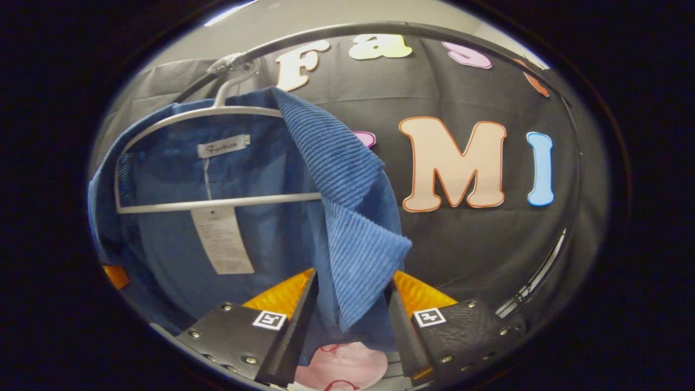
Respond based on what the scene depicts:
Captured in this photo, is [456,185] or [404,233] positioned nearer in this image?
[456,185]

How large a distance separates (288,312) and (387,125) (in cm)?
51.8

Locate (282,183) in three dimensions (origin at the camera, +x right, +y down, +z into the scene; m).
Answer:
(-0.061, -0.018, 0.151)

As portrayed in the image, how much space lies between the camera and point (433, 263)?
0.506m

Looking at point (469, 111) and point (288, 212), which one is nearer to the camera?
point (288, 212)

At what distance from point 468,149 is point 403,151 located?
0.661 feet

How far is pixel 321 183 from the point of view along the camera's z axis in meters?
0.108

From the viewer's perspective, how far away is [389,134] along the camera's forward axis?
1.505ft

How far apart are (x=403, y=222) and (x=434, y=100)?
0.448 m

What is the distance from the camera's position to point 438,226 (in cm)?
48.1

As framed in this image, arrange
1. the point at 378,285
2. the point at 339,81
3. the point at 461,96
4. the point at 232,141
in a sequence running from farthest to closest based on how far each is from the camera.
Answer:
the point at 339,81
the point at 461,96
the point at 232,141
the point at 378,285

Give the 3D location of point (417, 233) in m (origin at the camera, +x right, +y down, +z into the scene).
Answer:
(0.217, 0.118, 0.506)

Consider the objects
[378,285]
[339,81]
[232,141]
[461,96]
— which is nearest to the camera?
[378,285]

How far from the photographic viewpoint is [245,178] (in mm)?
136

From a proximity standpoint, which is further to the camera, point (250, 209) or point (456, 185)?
point (456, 185)

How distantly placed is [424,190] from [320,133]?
1.417ft

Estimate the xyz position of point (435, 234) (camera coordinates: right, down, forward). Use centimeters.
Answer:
(27.3, 12.4, 48.9)

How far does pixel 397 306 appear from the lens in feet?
0.259

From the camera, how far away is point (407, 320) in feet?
0.204

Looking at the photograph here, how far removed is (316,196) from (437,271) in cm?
56.9

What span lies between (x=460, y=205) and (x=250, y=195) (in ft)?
1.724

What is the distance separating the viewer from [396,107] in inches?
17.10

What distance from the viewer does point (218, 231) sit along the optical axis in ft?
0.413
